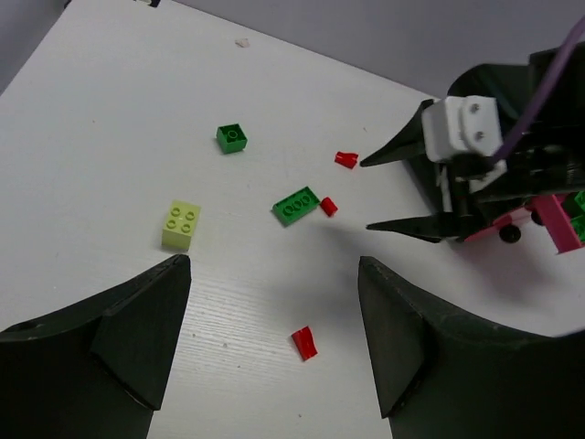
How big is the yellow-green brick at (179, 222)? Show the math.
Physical size ≈ 5.7 cm
Opposite edges: (172, 249), (186, 202)
Apparent size = √((186 − 172)² + (249 − 202)²) = 49 px
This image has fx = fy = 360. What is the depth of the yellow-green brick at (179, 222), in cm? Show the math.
Distance = focal length × physical size ÷ apparent size = 360 × 5.7 ÷ 49 = 41.9 cm
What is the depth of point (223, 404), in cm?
35.5
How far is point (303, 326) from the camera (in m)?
0.421
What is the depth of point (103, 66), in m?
0.511
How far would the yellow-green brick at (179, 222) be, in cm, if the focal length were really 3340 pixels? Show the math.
Distance = focal length × physical size ÷ apparent size = 3340 × 5.7 ÷ 49 = 388.5 cm
